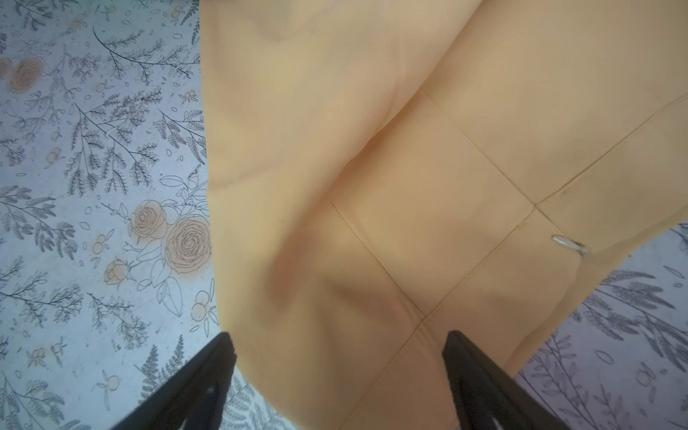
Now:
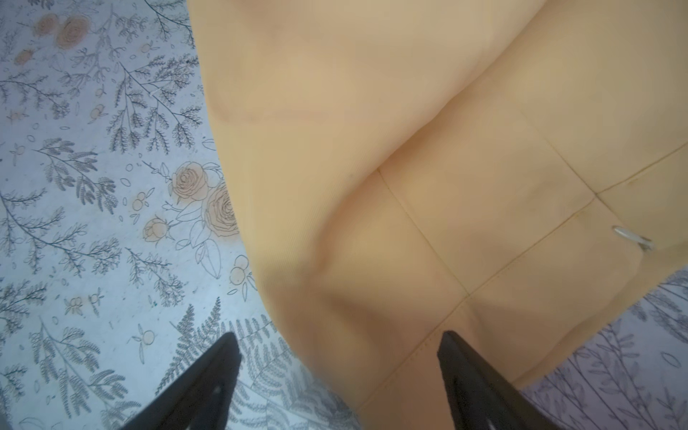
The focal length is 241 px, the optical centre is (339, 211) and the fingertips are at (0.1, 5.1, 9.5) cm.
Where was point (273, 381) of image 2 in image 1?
[238, 415]
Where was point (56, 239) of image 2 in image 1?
[16, 290]
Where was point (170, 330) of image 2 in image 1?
[135, 373]
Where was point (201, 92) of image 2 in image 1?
[157, 128]
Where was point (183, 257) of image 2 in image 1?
[145, 297]
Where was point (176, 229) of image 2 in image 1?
[137, 270]
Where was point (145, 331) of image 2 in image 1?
[110, 376]
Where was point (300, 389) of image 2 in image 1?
[263, 420]
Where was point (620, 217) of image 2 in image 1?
[558, 226]
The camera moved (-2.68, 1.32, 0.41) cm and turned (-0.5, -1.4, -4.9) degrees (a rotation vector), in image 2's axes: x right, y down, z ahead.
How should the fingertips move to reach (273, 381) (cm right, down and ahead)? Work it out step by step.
Match in image 1: (238, 415)
Lens distortion: small
Corrected for the turn = (238, 415) rotated by (0.5, 1.4, 4.9) degrees = (229, 400)
Disparity in x = 229 - 273 = -44 px
Pixels from centre = 229 - 339 = -110 px
Depth = (focal length × move right - pixels from centre × move ahead) / disparity = (241 × (-2.68) - (-110) × 0.41) / (-44) = (-645.88 - (-45.1)) / (-44) = -600.78 / (-44) = 13.7 cm
Right of the camera ≈ -3.8 cm
Down from the camera ≈ 9.1 cm
Offset = (right, down, depth) - fingertips = (-3.8, 9.1, 13.7) - (0.1, 5.1, 9.5) = (-3.9, 4.0, 4.2) cm
Between the fingers? no
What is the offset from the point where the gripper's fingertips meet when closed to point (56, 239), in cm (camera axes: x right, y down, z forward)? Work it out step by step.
Match in image 1: (16, 290)
Lens distortion: small
Corrected for the turn = (16, 290) rotated by (0.5, 1.4, 4.9) degrees = (27, 259)
Disparity in x = 27 - 56 = -29 px
Pixels from centre = 27 - 339 = -312 px
Depth = (focal length × move right - pixels from centre × move ahead) / disparity = (241 × (-2.68) - (-312) × 0.41) / (-29) = (-645.88 - (-127.92)) / (-29) = -517.96 / (-29) = 17.9 cm
Right of the camera = (x - centre x) × depth / focal length = (56 - 339) × 17.9 / 241 = -21.0 cm
Down from the camera = (y - centre y) × depth / focal length = (239 - 211) × 17.9 / 241 = 2.1 cm
Offset = (right, down, depth) - fingertips = (-21.0, 2.1, 17.9) - (0.1, 5.1, 9.5) = (-21.1, -3.0, 8.4) cm
Between the fingers? no
